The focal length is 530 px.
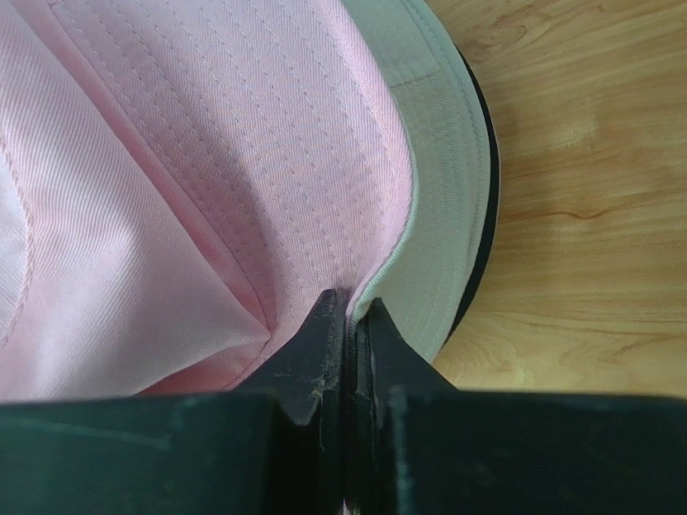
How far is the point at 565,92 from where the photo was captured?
283mm

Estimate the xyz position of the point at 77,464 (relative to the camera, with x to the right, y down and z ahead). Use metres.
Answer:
(-0.016, 0.012, 0.033)

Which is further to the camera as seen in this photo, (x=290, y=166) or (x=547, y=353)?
(x=547, y=353)

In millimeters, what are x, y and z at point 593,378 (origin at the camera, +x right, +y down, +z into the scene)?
(124, 60, 260)

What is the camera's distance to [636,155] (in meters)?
0.256

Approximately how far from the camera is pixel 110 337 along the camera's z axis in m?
0.157

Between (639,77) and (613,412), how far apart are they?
0.279 metres

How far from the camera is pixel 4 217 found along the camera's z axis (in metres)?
0.156

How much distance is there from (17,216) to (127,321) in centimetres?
4.4

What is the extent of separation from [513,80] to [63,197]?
24.9 cm

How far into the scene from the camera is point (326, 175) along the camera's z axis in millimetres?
156

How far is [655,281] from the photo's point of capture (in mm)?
246

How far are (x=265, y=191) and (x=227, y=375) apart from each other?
0.199ft

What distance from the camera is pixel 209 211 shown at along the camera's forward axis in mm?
171

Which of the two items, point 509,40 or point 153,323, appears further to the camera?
point 509,40

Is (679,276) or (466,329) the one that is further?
(466,329)

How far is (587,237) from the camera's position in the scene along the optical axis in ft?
0.880

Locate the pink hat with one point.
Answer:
(84, 137)
